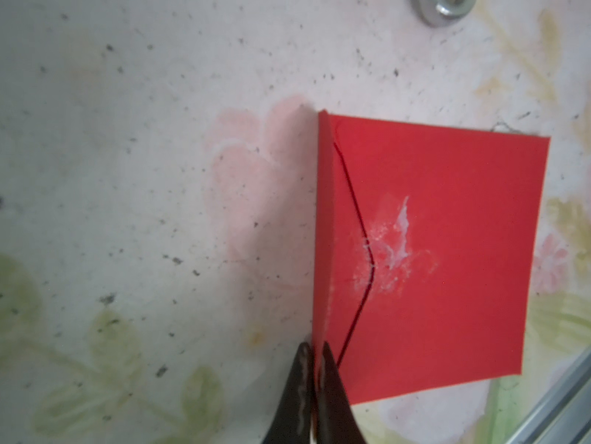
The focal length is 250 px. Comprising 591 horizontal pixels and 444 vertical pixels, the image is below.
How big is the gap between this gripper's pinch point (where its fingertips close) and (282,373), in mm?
14

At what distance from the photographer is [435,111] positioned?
9.7cm

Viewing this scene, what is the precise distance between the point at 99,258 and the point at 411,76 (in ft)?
0.41

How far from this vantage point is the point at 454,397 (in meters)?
0.12

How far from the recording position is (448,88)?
97 millimetres

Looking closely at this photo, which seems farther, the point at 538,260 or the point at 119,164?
the point at 538,260

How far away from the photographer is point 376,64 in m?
0.09

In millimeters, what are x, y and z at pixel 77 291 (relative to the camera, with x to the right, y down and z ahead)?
(-66, 19, 81)

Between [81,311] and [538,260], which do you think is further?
[538,260]

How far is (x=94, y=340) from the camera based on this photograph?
0.276 ft

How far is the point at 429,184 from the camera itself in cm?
9.9

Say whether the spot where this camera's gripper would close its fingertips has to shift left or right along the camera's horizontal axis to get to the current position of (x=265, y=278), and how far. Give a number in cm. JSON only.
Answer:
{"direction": "left", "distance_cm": 1.8}

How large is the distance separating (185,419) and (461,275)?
12.2 centimetres

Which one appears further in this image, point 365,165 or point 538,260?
point 538,260

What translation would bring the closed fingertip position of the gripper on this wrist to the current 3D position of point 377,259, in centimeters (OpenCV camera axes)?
(2.6, -3.4, 0.2)

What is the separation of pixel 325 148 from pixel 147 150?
0.06m

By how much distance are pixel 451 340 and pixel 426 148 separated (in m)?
0.08

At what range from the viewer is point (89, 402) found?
0.283 ft

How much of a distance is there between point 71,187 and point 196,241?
0.121 feet

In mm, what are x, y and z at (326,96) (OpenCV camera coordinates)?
(11, -42, 88)

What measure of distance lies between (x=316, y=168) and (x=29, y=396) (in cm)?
11.1

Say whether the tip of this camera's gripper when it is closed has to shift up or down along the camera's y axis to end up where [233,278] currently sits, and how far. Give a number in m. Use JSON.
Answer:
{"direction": "up", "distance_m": 0.030}

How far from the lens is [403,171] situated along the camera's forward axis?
0.315ft

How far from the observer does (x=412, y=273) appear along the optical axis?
102 millimetres

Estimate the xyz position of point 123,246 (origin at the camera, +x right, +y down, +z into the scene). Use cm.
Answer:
(-5.3, 0.7, 8.2)
